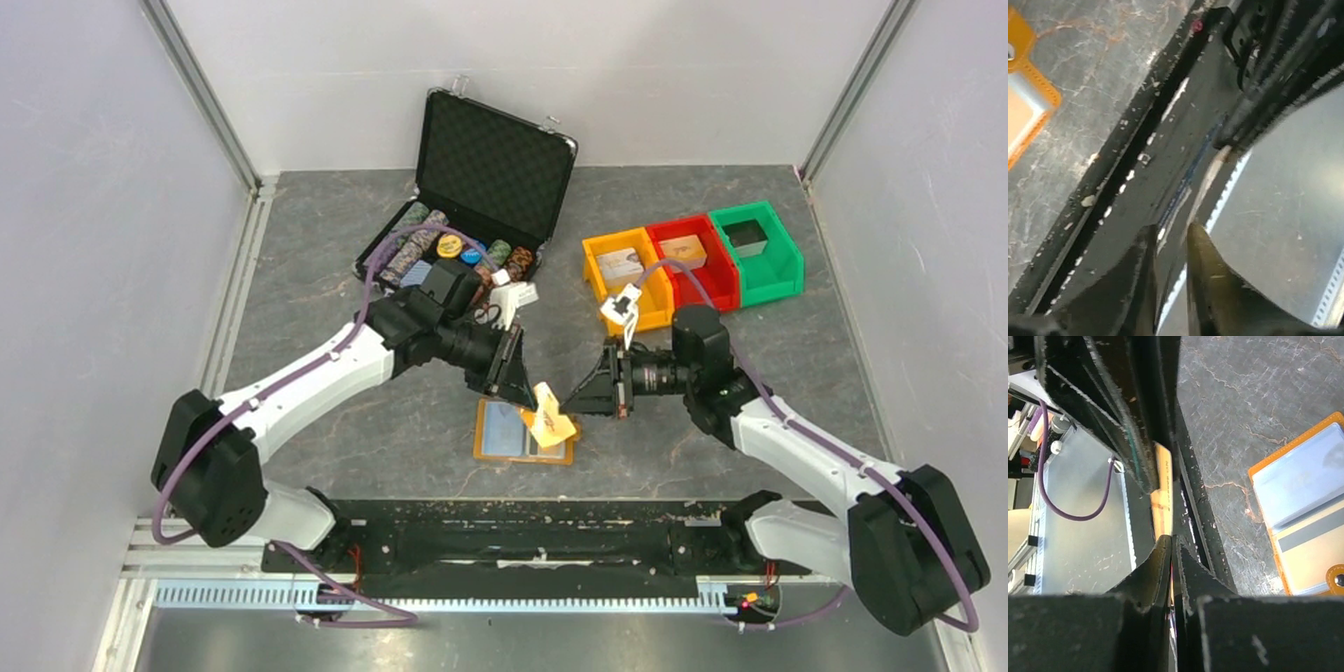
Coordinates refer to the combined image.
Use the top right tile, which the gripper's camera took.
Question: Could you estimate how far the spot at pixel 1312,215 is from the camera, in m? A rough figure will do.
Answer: Roughly 0.61 m.

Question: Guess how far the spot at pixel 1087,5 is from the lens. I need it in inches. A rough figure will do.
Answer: Roughly 12 in.

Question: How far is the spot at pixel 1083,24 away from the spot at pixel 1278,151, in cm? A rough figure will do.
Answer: Roughly 28 cm.

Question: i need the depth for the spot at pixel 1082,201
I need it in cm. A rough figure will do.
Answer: Roughly 33 cm.

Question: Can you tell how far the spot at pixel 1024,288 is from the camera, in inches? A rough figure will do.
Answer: Roughly 12 in.

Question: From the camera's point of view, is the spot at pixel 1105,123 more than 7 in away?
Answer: Yes.

